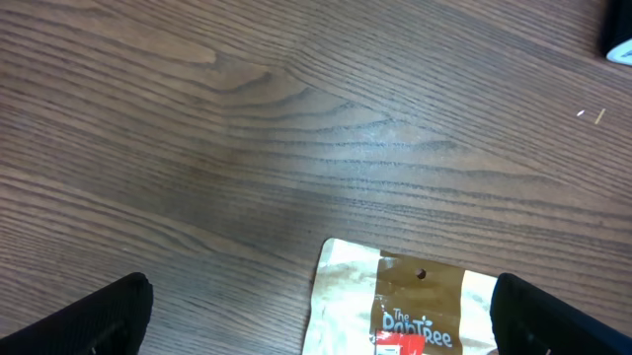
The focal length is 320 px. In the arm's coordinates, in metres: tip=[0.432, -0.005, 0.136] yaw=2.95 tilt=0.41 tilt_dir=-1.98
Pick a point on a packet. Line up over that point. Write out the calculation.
Packet: pixel (382, 291)
Going straight down, the gripper lands at: (298, 212)
Gap right in the image ≈ 0.065 m
Gap up in the image ≈ -0.062 m
Image right, in the arm's axes = (cos(yaw), sin(yaw)) = (cos(2.95), sin(2.95)) = (-0.982, 0.190)
Image up, in the arm's axes = (-sin(yaw), cos(yaw)) = (-0.190, -0.982)
Move = gap right × image right + gap up × image up = 0.065 × (-0.982, 0.190) + (-0.062) × (-0.190, -0.982) = (-0.052, 0.073) m
Goal = tip + move = (0.432, -0.005) + (-0.052, 0.073) = (0.380, 0.068) m
Distance to move = √((-0.052)² + 0.073²) = 0.090 m
Lined up already (within 0.02 m)? 0.090 ≥ 0.02, so no
